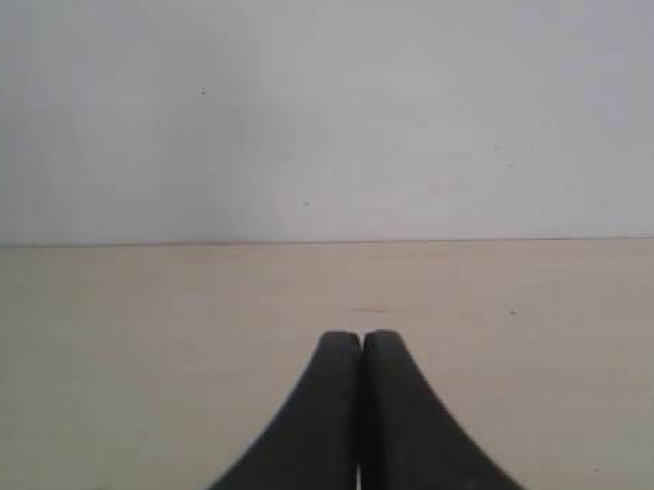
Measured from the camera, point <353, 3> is 0.62 meters away.
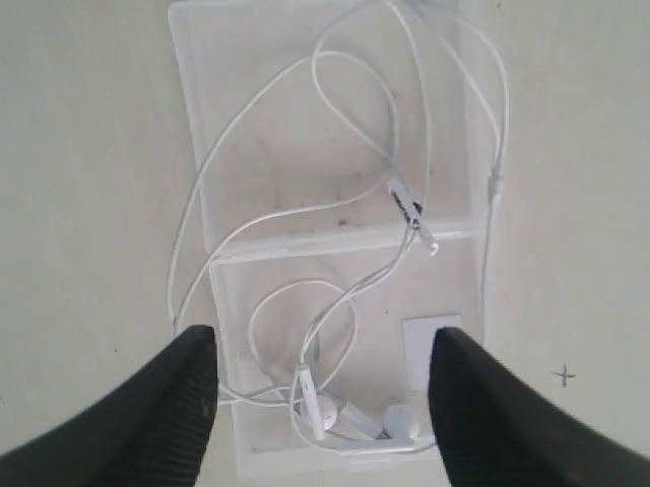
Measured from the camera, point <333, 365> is 0.22 meters away.
